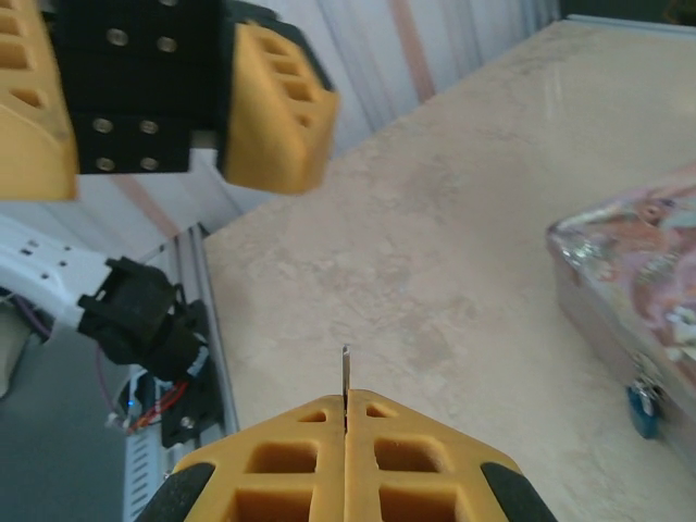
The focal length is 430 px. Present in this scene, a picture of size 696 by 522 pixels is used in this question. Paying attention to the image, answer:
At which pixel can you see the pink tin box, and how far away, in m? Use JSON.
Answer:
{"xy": [642, 283], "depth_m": 0.265}

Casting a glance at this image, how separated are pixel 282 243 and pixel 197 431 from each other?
0.897 feet

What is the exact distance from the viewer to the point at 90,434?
50.3 centimetres

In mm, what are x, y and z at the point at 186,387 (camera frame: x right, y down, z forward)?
(-177, 144, 474)

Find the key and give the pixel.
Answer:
(346, 378)

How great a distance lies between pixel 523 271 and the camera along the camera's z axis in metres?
0.410

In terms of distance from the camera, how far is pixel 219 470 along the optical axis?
62 millimetres

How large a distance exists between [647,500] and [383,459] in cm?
28.1

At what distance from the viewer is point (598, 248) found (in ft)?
0.959

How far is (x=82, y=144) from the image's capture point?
153 millimetres

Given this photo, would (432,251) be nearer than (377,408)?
No

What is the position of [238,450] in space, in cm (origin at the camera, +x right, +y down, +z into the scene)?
(-1.7, 3.1, 6.8)

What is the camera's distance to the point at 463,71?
0.789 m

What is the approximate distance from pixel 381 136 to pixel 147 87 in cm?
57.7

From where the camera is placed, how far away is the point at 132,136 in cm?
16.1

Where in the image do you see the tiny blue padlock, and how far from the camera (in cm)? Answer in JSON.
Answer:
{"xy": [643, 409], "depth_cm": 25.9}

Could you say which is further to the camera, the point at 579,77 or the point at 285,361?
the point at 579,77

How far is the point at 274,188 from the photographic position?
0.136 meters

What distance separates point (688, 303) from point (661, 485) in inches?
4.51

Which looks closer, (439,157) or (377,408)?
(377,408)
